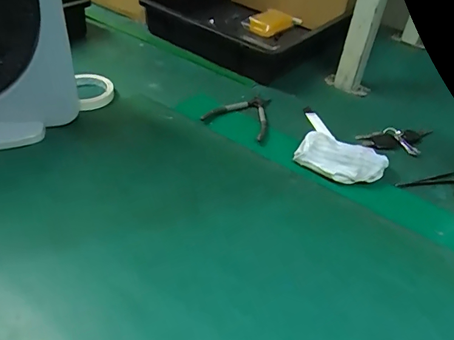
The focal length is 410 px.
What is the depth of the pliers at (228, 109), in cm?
69.9
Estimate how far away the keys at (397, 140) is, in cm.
67.5
